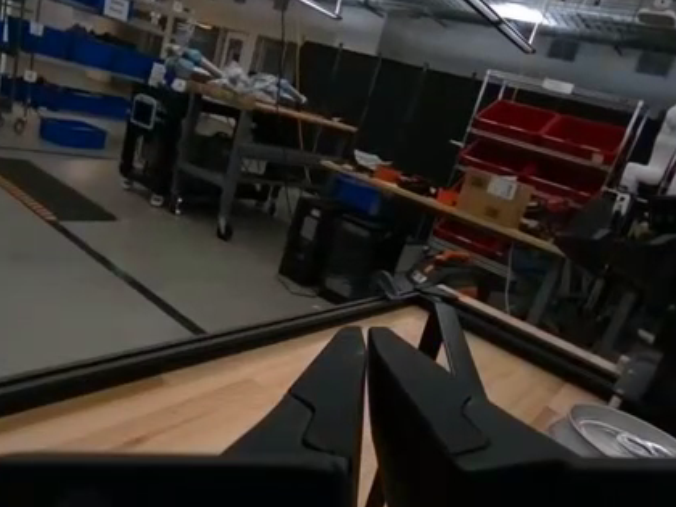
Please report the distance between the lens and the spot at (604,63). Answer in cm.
The depth is 420 cm.
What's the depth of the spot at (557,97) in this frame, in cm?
Looks like 376 cm.
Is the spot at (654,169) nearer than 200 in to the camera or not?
yes
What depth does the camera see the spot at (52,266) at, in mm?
I'd say 2525 mm.
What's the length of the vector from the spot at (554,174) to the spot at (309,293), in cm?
My estimate is 184 cm.
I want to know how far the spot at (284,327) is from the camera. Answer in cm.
I'd say 60 cm.
